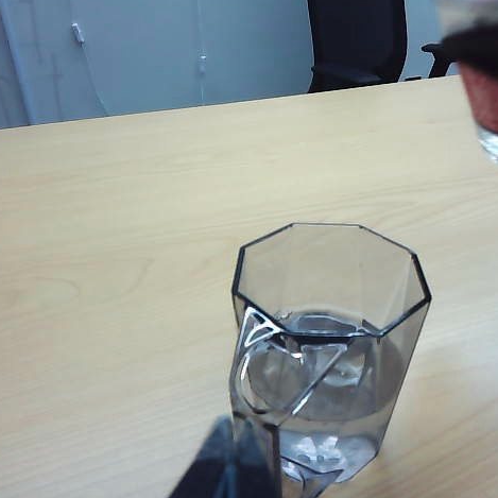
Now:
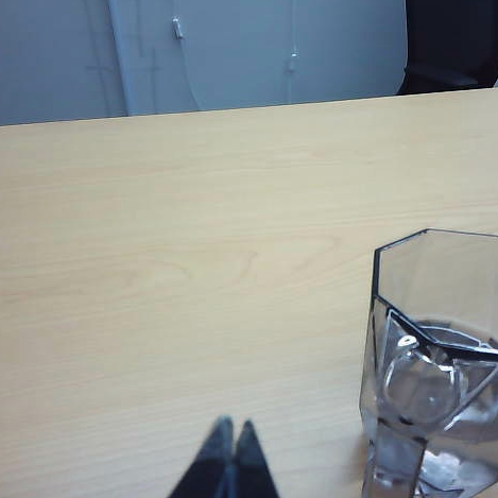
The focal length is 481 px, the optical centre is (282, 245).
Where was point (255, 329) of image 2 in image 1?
[149, 338]
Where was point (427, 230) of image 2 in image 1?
[292, 225]
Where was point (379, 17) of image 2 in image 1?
[285, 18]
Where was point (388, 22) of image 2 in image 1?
[294, 23]
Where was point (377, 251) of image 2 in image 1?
[242, 248]
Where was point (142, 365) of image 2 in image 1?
[26, 388]
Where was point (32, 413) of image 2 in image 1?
out of view
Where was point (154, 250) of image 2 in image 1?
[42, 265]
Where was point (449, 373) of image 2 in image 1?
[300, 359]
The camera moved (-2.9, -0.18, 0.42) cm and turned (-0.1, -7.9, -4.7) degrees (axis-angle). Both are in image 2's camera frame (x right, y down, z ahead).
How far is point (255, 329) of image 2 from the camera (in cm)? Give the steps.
Match in image 1: (149, 338)
Lens distortion: small
With the camera's turn undone = (149, 338) rotated by (0.1, 7.9, 4.7) degrees = (211, 326)
Shift in x = 211 - 255 = -44 px
Pixels from centre = 211 - 282 = -71 px
Depth = (focal length · move right - pixels from centre · move ahead) / shift = (481 · (-2.9) - (-71) · 0.42) / (-44) = (-1394.9 - (-29.82)) / (-44) = -1365.08 / (-44) = 31.0 cm
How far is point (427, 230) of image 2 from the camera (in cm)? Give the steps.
Match in image 1: (292, 225)
Lens distortion: small
With the camera's turn undone = (292, 225) rotated by (0.1, 7.9, 4.7) degrees = (361, 228)
Shift in x = 361 - 427 = -66 px
Pixels from centre = 361 - 282 = 79 px
Depth = (focal length · move right - pixels from centre · move ahead) / shift = (481 · (-2.9) - 79 · 0.42) / (-66) = (-1394.9 - 33.18) / (-66) = -1428.08 / (-66) = 21.6 cm
